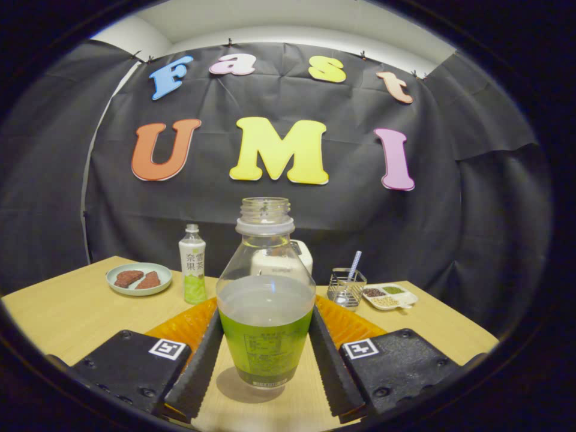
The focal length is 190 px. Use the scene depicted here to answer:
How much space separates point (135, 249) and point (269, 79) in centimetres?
96.9

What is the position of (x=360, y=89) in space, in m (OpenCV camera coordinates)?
(0.362, -0.673, 0.660)

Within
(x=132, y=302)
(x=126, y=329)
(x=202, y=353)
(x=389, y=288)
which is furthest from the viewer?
(x=389, y=288)

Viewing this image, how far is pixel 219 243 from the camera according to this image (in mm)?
591

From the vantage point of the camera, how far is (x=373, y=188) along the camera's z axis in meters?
0.635

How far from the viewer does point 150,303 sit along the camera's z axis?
323 mm

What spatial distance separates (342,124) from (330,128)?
6.3cm

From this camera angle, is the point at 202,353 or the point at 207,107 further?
the point at 207,107

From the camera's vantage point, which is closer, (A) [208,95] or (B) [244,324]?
(B) [244,324]

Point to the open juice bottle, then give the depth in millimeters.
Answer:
(265, 300), 97 millimeters

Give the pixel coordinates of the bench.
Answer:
[58, 311]

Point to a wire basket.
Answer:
(346, 288)

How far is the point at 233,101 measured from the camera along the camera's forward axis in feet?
1.955

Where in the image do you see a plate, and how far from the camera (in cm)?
(138, 279), 40.0 cm

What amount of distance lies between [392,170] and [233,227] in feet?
2.025

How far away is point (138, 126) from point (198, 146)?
0.345 meters

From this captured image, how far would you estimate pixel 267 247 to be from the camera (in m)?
0.110

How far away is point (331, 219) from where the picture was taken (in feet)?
2.052

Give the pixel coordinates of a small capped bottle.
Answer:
(192, 263)

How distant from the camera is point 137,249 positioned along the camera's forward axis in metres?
0.558

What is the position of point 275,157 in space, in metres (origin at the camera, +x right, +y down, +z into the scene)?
(-0.038, -0.223, 0.617)

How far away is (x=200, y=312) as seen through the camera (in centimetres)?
10.8
